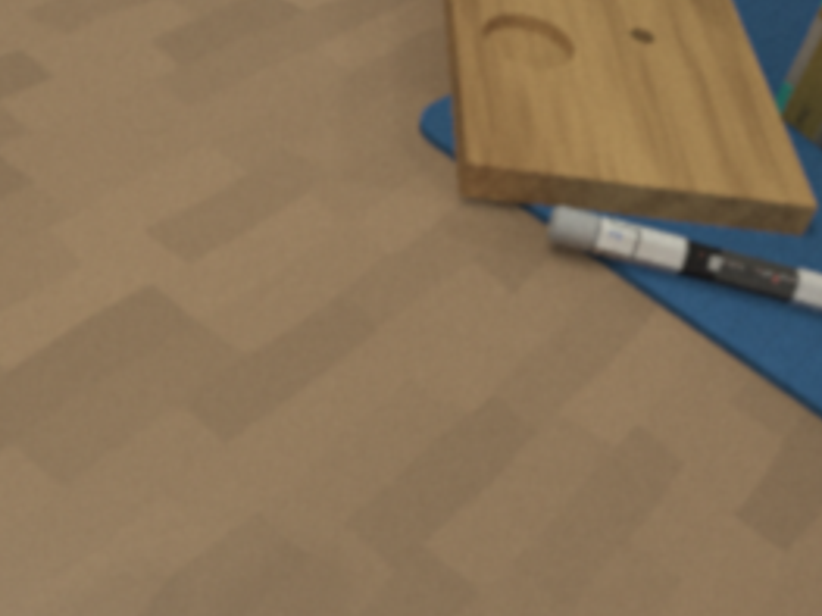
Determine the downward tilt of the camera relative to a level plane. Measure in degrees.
Approximately 45 deg
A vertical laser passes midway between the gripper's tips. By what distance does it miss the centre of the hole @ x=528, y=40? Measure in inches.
Approximately 7.8 inches
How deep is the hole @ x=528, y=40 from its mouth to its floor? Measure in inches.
Approximately 0.2 inches
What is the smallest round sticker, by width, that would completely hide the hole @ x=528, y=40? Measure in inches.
Approximately 1.0 inches
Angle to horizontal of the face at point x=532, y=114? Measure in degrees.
Approximately 0 deg
